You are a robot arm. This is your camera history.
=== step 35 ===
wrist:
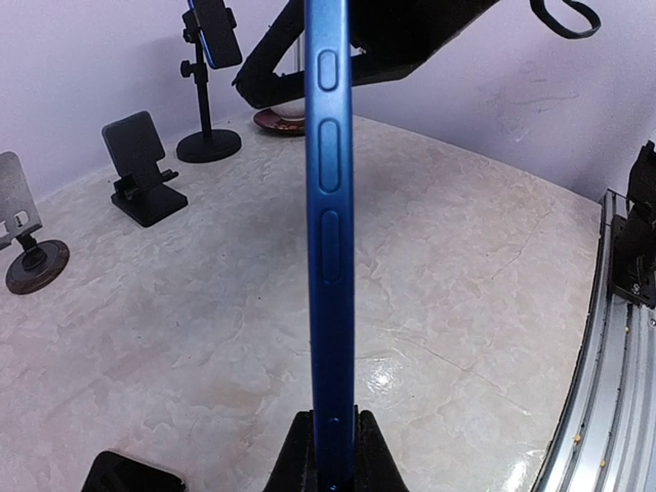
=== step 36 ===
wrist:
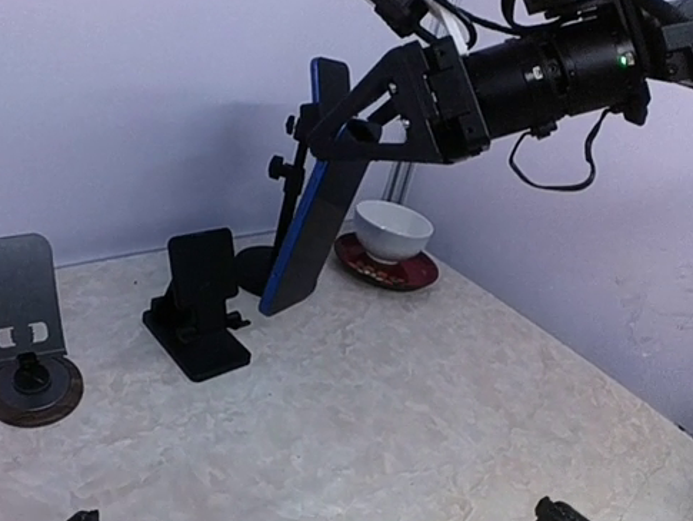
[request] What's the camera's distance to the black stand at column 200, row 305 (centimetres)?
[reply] Maybe 45.1 cm.
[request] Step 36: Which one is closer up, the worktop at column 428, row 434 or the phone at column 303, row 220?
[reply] The phone is closer to the camera.
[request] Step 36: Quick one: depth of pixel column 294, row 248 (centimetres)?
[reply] The camera is 32.8 cm from pixel column 294, row 248.
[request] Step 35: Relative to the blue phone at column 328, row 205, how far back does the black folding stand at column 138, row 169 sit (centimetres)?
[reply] About 33.6 cm further away.
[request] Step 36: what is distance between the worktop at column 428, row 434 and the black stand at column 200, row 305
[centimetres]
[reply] It's about 24.7 cm.
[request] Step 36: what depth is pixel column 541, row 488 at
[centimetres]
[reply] Close to 42.4 cm.
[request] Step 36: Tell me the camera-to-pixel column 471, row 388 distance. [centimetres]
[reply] About 54.1 cm.
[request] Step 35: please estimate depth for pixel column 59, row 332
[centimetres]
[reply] Somewhere near 26.9 cm.
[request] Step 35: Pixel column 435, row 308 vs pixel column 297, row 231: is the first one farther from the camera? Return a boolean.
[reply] false
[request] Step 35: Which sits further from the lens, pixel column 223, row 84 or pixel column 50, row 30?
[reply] The farther one is pixel column 223, row 84.
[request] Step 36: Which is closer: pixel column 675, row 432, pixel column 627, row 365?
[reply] That's pixel column 675, row 432.
